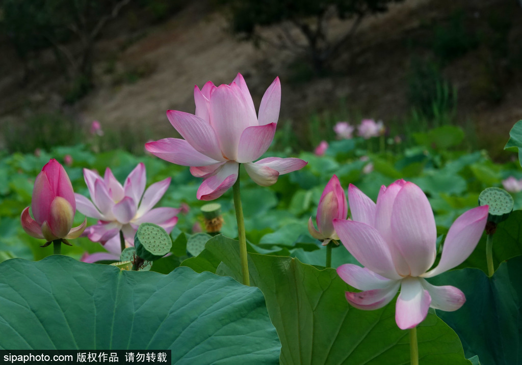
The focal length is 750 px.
**Question:** What width must the gripper clear to close on the pink petal at (414, 228)?
[a] 6 cm
[b] 3 cm
**Answer:** [a] 6 cm

**Question:** What's the actual width across the lotus stem at (240, 231) (cm)? Roughly is fine.
**Answer:** 1 cm

**Question:** Set the gripper width for the pink lotus flower at (226, 137): how wide is it?
[a] 29 cm
[b] 19 cm
**Answer:** [b] 19 cm

**Question:** Depth to the pink lotus bud at (51, 206), please.
[a] 45 cm
[b] 28 cm
[c] 114 cm
[d] 72 cm
**Answer:** [c] 114 cm

**Question:** What would you say the width of the pink lotus bud at (51, 206) is?
[a] 12 cm
[b] 8 cm
**Answer:** [b] 8 cm

**Question:** Estimate the green seed pod at (152, 242)'s real width, not how big it looks in the image.
[a] 3 cm
[b] 6 cm
**Answer:** [b] 6 cm

**Question:** Distance from camera: which is greater, the pink petal at (414, 228) or the green seed pod at (152, 242)?
[a] the green seed pod
[b] the pink petal
**Answer:** [a] the green seed pod

**Question:** What's the overall length of the pink petal at (414, 228)?
[a] 7 cm
[b] 19 cm
[c] 12 cm
**Answer:** [c] 12 cm

